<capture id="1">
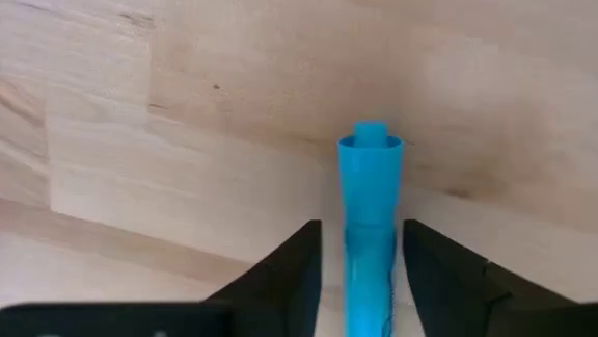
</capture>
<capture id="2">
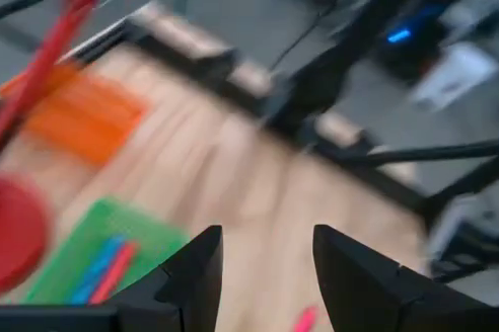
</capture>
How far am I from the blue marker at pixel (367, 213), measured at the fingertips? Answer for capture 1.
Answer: 1.3 cm
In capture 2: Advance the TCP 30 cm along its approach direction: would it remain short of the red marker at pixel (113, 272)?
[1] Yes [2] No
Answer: 2
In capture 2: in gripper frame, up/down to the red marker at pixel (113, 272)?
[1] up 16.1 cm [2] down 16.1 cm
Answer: 2
